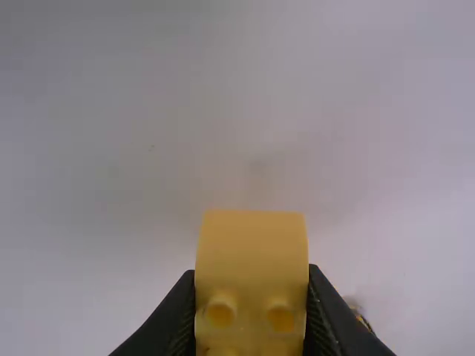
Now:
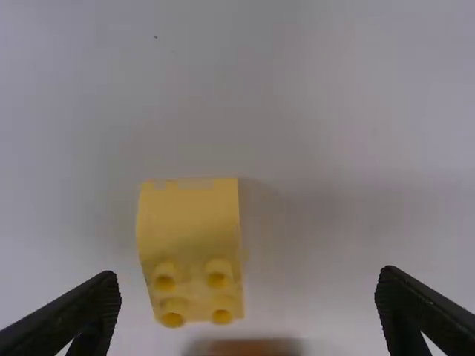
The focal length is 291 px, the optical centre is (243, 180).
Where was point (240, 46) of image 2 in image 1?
[214, 122]
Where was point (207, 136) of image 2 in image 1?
[217, 191]
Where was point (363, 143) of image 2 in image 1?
[334, 144]
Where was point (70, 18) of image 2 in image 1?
[86, 159]
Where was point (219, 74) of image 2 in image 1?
[207, 147]
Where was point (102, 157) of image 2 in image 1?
[147, 239]
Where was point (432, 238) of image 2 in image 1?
[417, 184]
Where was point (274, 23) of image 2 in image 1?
[233, 95]
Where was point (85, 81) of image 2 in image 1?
[113, 195]
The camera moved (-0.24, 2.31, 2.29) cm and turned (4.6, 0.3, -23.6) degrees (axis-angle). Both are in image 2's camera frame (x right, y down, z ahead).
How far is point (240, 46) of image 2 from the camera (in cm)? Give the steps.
Same point in image 1: (214, 122)
Lens distortion: small
Corrected for the turn = (214, 122) rotated by (-4.6, -0.3, 23.6) degrees = (234, 138)
Parallax in y = 138 - 46 = 92 px
Pixels from centre = 138 - 180 = -42 px
Depth = (focal length * move down - pixels from centre * move ahead) / parallax = (291 * 2.31 - (-42) * 2.29) / 92 = (672.21 - (-96.18)) / 92 = 768.39 / 92 = 8.4 cm
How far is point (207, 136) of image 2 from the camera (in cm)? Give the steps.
Same point in image 1: (217, 191)
Lens distortion: small
Corrected for the turn = (217, 191) rotated by (-4.6, -0.3, 23.6) degrees = (208, 202)
Parallax in y = 202 - 136 = 66 px
Pixels from centre = 202 - 180 = 22 px
Depth = (focal length * move down - pixels from centre * move ahead) / parallax = (291 * 2.31 - 22 * 2.29) / 66 = (672.21 - 50.38) / 66 = 621.83 / 66 = 9.4 cm
